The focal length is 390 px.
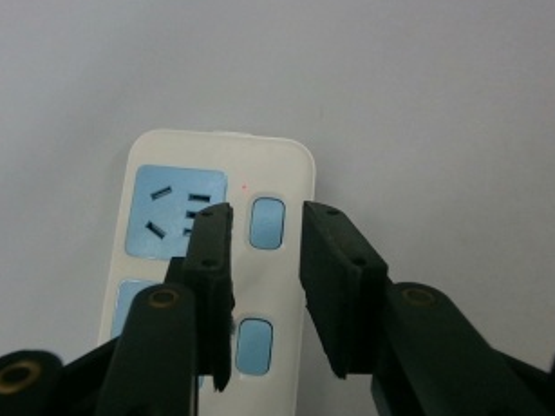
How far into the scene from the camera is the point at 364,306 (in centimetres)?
7.6

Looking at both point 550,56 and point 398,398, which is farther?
point 550,56

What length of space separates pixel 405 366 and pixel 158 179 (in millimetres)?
108

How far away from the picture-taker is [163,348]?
0.058 meters

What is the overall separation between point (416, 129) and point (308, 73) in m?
0.054

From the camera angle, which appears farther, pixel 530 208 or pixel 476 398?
pixel 530 208

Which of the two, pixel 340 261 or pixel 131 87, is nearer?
pixel 340 261

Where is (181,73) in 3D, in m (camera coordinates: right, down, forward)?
(-0.046, -0.064, 0.182)

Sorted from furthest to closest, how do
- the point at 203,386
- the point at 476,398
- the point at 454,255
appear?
the point at 454,255, the point at 203,386, the point at 476,398

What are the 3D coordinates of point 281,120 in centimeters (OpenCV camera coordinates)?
(0.1, -4.0, 17.9)

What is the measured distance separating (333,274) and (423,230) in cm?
10.2

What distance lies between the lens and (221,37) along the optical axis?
0.186 meters

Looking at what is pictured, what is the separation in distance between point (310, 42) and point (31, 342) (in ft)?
0.604

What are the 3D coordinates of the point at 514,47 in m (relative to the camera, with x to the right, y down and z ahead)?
(0.106, -0.072, 0.188)

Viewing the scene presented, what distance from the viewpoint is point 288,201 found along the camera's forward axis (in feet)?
0.467

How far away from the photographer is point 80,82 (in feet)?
0.594

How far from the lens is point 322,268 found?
87mm

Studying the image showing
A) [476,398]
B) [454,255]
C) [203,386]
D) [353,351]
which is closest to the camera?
[476,398]

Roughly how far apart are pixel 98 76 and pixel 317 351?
0.160m

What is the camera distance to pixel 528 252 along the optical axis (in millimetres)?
169

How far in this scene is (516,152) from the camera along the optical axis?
0.178 metres

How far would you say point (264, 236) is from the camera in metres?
0.139

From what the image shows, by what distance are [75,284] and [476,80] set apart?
19.9cm
